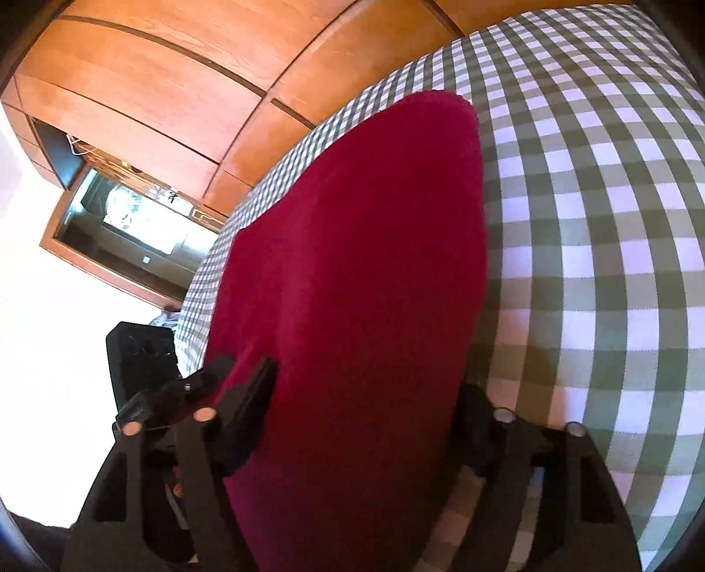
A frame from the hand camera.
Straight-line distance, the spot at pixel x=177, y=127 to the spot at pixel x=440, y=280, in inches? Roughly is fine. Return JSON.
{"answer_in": 35}
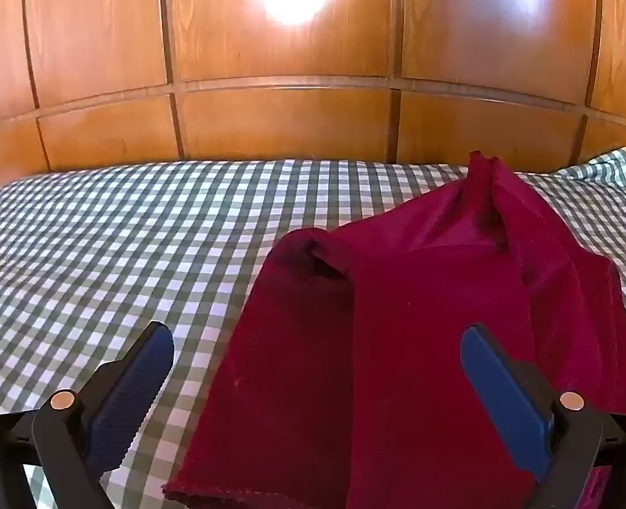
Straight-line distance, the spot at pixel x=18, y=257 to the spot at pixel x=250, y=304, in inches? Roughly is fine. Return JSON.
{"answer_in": 15}
